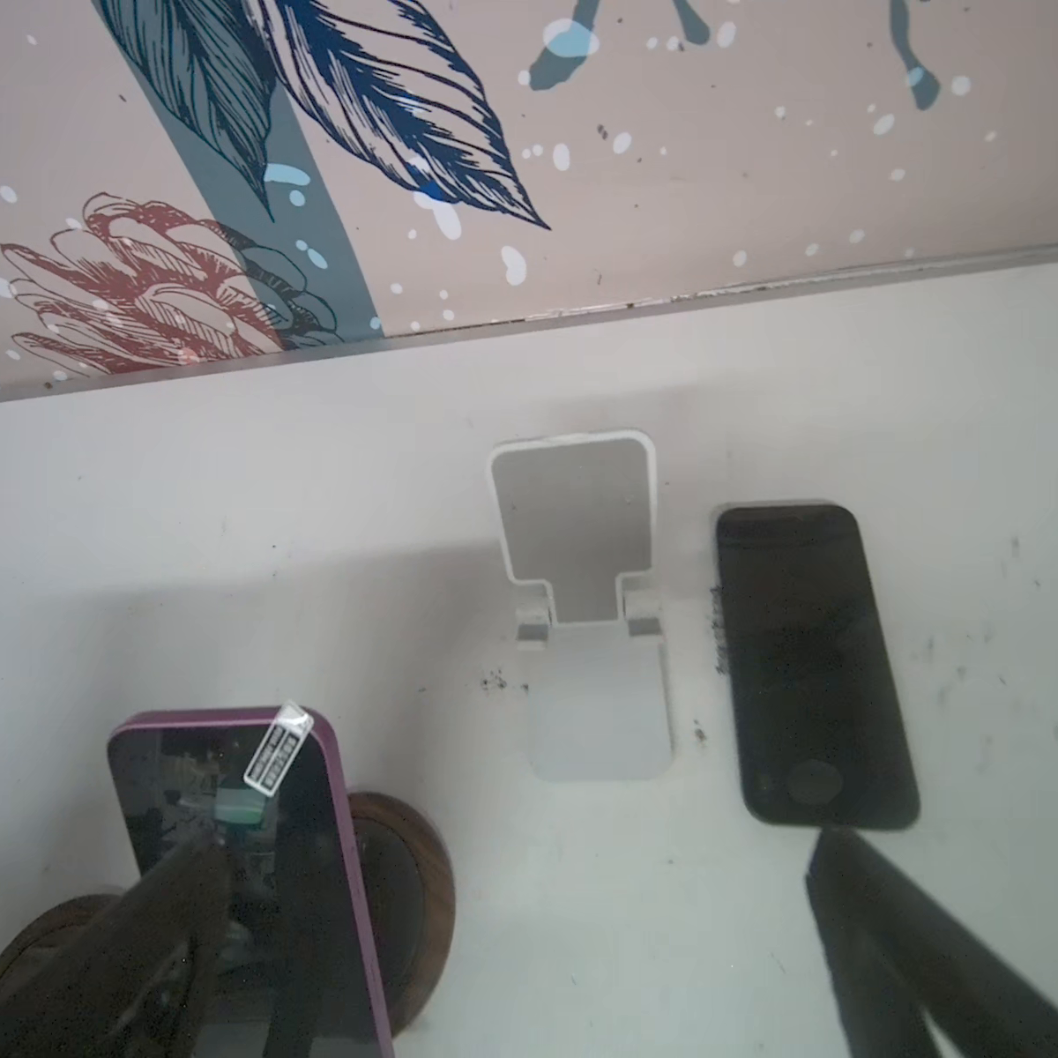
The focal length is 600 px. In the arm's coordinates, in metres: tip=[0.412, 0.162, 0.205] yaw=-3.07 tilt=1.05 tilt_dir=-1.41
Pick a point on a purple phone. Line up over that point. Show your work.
Purple phone: at (295, 1001)
Going straight down, the gripper lands at: (587, 903)
Gap right in the image ~ -0.095 m
Gap up in the image ~ -0.027 m
Image right, in the arm's axes = (cos(yaw), sin(yaw)) = (cos(-3.07), sin(-3.07)) = (-0.997, -0.072)
Image up, in the arm's axes = (-sin(yaw), cos(yaw)) = (0.072, -0.997)
Move = gap right * image right + gap up * image up = -0.095 * (-0.997, -0.072) + (-0.027) * (0.072, -0.997) = (0.093, 0.034) m
New position = tip + move = (0.412, 0.162) + (0.093, 0.034) = (0.505, 0.196) m
Distance to move = sqrt(0.093**2 + 0.034**2) = 0.099 m
Lined up already (within 0.02 m)? 0.099 >= 0.02, so no
